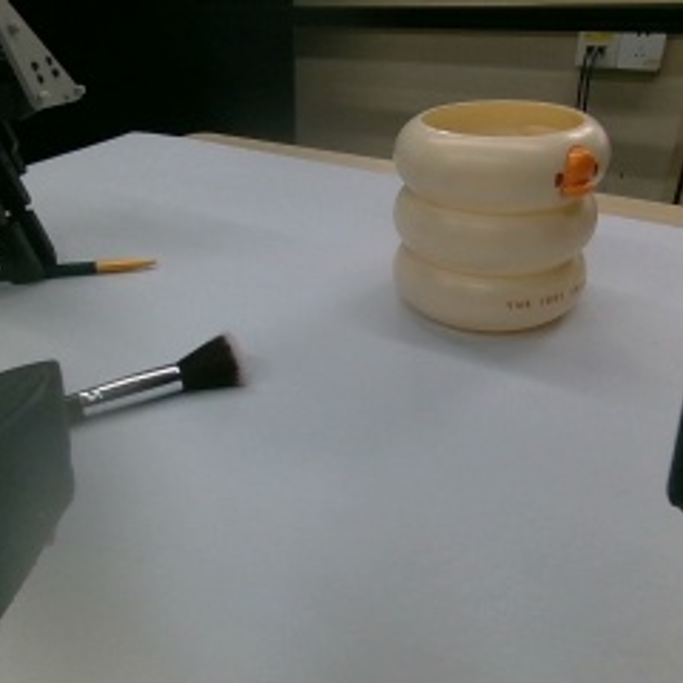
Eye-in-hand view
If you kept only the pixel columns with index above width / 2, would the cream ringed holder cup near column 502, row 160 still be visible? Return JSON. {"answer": "yes"}
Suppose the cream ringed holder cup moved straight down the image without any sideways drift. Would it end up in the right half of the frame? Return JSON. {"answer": "yes"}
